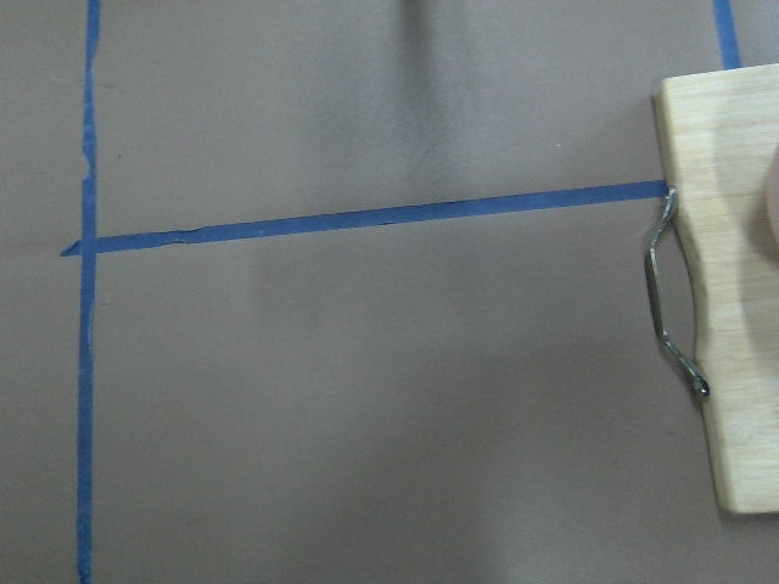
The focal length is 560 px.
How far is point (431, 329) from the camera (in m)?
0.332
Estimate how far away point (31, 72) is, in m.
0.383
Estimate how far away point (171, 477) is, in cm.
33.6
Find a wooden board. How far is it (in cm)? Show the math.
Location: (718, 118)
Endpoints: (717, 72), (717, 495)
Apparent span = 495 - 72 = 423 px
Real span ~ 23.4 cm
Distance = focal length * real span / apparent span = 560 * 23.4 / 423 = 31.0 cm
